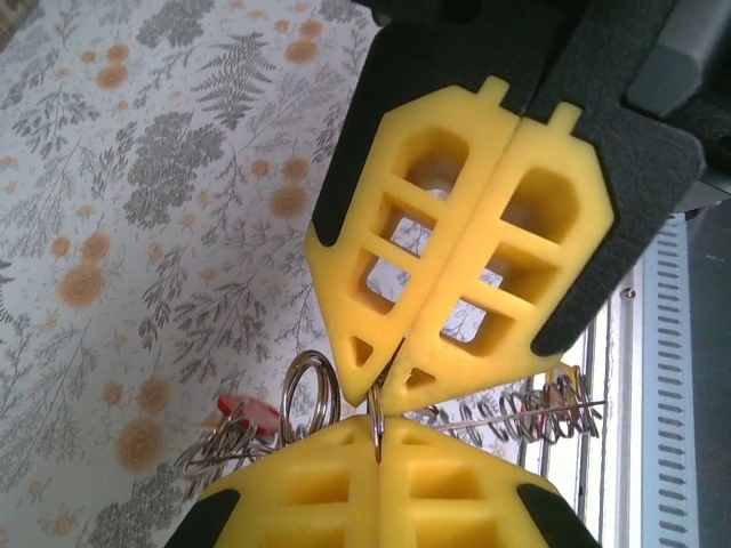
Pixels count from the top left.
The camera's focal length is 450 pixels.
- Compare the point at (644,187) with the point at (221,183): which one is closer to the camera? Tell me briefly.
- Closer: the point at (644,187)
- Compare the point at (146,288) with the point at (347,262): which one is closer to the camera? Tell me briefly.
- Closer: the point at (347,262)
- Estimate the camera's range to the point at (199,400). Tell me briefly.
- Roughly 38.7 cm from the viewpoint.
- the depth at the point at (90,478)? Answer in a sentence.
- The point at (90,478) sits about 36.6 cm away.
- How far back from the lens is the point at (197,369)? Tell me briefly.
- 39.7 cm from the camera.
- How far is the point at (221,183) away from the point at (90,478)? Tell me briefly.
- Around 29.9 cm.
